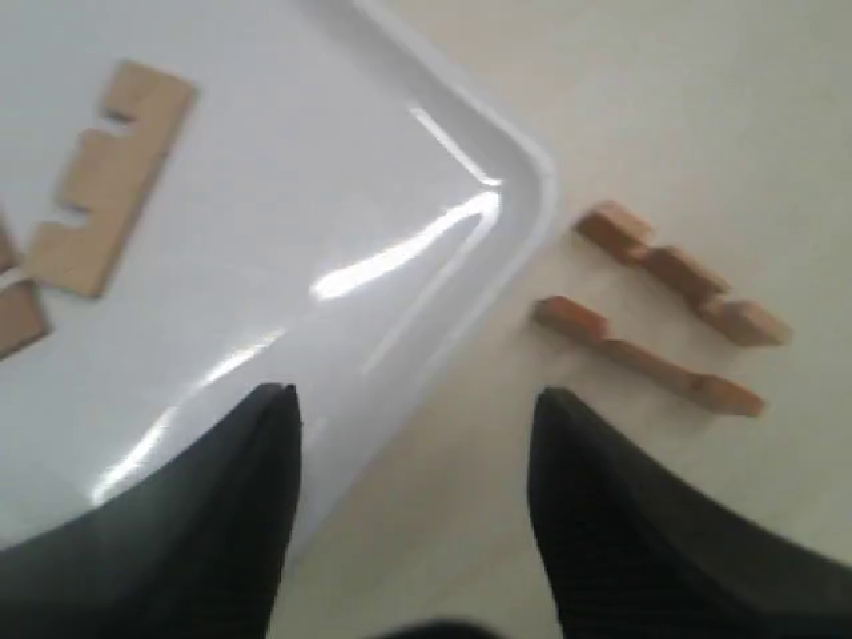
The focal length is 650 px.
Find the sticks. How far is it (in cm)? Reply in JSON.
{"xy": [648, 357], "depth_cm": 22.4}
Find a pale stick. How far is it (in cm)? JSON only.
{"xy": [113, 175], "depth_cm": 21.4}
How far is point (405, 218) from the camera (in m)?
0.224
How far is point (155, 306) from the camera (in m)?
0.213
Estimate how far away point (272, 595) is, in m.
0.105
